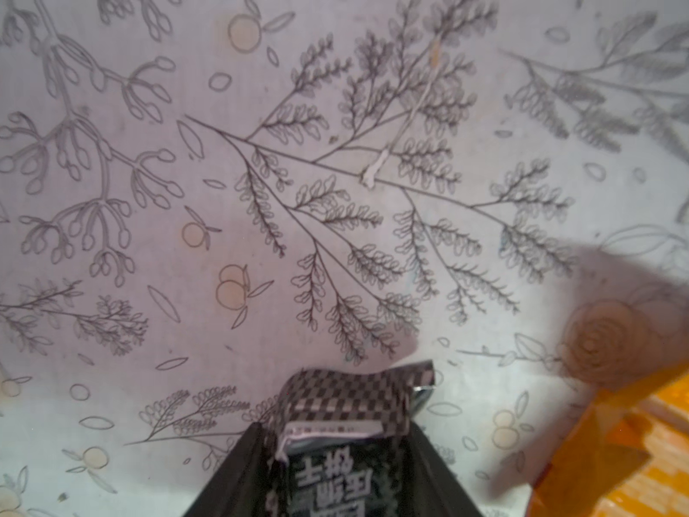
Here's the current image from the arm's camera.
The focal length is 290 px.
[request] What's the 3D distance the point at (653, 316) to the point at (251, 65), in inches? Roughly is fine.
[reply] Estimated: 5 in.
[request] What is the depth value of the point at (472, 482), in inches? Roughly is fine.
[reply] Around 4 in.
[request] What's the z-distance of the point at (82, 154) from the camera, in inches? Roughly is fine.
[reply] Its depth is about 3 in.
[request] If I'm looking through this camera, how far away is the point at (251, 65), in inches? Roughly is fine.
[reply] I'd estimate 3 in.
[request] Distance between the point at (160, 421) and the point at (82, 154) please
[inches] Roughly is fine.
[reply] Estimated: 3 in.
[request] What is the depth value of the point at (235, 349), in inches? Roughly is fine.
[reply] Its depth is about 3 in.
